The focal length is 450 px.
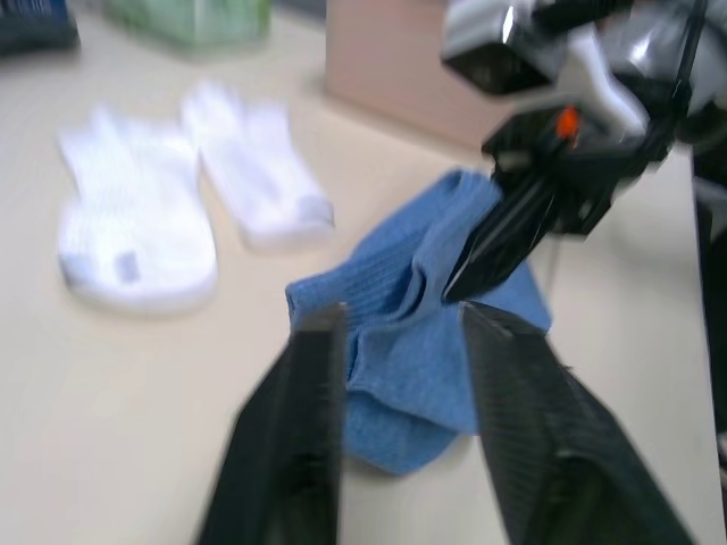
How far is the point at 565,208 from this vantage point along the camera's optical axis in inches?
7.94

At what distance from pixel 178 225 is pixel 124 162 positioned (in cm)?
8.7

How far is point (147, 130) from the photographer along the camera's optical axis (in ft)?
1.23

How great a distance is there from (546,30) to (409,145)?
0.28 metres

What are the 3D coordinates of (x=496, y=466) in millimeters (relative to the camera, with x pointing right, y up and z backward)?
(23, -33, -75)

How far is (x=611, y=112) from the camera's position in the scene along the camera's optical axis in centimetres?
20.1

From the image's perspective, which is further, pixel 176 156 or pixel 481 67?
pixel 176 156

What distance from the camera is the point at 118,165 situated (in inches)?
12.93

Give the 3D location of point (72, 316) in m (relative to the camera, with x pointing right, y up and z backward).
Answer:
(-0.158, -0.026, -0.244)

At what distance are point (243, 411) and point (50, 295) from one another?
240 mm

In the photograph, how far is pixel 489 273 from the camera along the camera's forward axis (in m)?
0.19

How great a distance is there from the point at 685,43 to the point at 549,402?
23.1cm

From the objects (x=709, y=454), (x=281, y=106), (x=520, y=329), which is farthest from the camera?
(x=281, y=106)

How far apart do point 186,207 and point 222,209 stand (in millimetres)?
32

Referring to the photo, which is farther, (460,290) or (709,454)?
(709,454)

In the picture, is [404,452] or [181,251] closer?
[404,452]

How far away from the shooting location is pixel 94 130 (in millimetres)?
358

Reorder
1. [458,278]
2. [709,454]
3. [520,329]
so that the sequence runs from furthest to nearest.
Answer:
[709,454] → [458,278] → [520,329]

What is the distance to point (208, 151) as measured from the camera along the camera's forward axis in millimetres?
369

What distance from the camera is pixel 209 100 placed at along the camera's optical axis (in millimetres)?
411

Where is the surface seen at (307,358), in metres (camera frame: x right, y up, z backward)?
(-0.009, -0.014, -0.072)

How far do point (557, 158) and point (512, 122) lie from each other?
0.090ft

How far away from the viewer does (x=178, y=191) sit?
0.32 m
